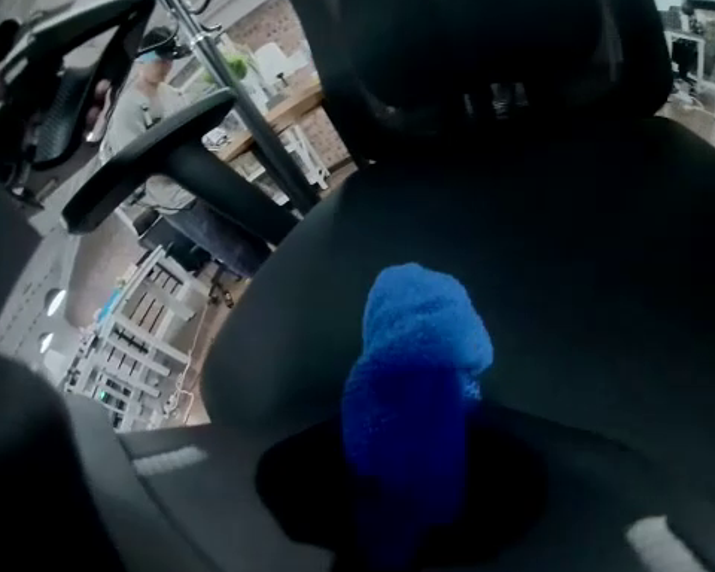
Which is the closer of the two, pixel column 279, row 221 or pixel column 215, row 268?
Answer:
That's pixel column 279, row 221.
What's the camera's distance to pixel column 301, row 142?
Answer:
Looks like 223.2 cm.
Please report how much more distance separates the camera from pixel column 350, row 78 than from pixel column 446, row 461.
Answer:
Depth difference is 18.9 cm.
